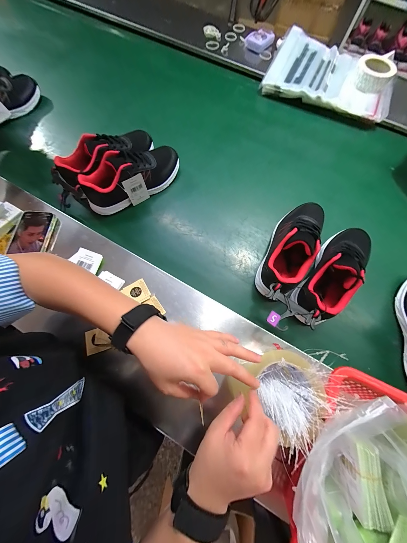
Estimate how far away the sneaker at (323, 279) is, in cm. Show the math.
Edges: (365, 232), (301, 322)
Actual size across the view ≈ 22.8 cm
Size in the image = √((365 − 301)² + (322 − 232)²) = 110 px
Focal length ≈ 190 px
Depth = focal length × actual size / size in the image = 190 × 22.8 / 110 = 39.4 cm
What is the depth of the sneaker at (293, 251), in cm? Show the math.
Edges: (312, 202), (272, 299)
Actual size across the view ≈ 23.5 cm
Size in the image = √((312 − 272)² + (299 − 202)²) = 105 px
Depth = focal length × actual size / size in the image = 190 × 23.5 / 105 = 42.5 cm
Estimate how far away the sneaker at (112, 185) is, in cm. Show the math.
Edges: (83, 196), (175, 151)
Actual size across the view ≈ 25.7 cm
Size in the image = √((175 − 83)² + (196 − 151)²) = 102 px
Depth = focal length × actual size / size in the image = 190 × 25.7 / 102 = 47.9 cm
